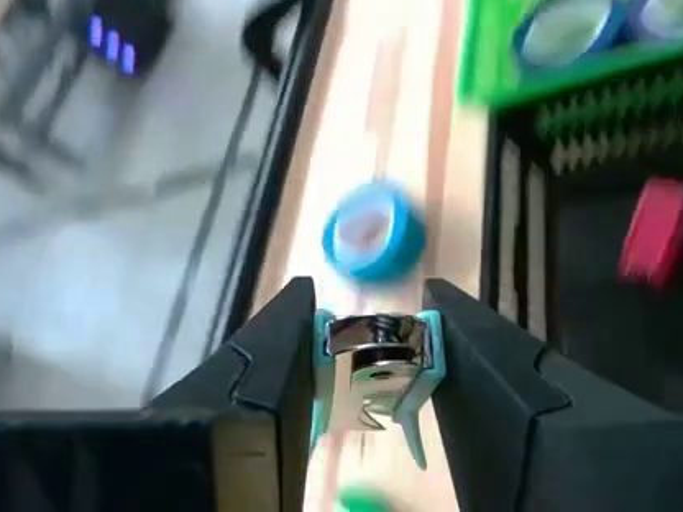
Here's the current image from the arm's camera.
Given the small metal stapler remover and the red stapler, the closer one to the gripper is the small metal stapler remover.
